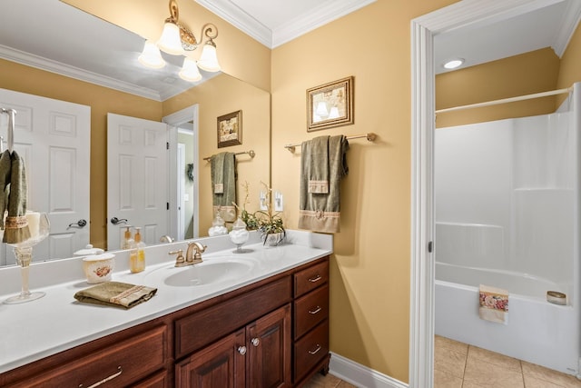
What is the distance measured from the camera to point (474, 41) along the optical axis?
2.28m

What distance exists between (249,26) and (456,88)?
2.28m

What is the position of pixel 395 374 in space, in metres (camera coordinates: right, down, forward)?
(0.62, 1.07, 1.55)

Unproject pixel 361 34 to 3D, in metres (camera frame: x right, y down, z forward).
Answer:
(0.46, -1.04, 1.69)

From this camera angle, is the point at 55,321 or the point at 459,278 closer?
the point at 55,321

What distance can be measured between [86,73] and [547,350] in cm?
324

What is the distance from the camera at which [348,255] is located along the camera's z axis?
1.75m

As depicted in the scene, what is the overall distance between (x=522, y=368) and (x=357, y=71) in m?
2.33

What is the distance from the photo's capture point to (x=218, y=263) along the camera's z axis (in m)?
1.51

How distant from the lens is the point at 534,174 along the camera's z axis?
237cm

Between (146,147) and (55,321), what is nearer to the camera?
(55,321)

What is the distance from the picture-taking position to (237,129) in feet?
6.48

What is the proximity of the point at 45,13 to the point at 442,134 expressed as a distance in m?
3.18

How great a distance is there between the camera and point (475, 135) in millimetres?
2652

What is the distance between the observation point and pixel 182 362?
3.05ft

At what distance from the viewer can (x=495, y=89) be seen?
2.63m

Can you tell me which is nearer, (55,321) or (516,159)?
(55,321)

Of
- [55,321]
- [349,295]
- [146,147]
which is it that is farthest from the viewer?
[349,295]

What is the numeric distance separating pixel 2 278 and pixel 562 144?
11.7ft

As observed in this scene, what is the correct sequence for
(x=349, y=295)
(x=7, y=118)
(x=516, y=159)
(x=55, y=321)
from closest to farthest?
(x=55, y=321), (x=7, y=118), (x=349, y=295), (x=516, y=159)

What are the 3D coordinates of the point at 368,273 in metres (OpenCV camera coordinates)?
(0.49, 0.51, 1.66)

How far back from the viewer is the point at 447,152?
9.23 ft

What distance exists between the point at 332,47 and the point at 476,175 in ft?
6.58
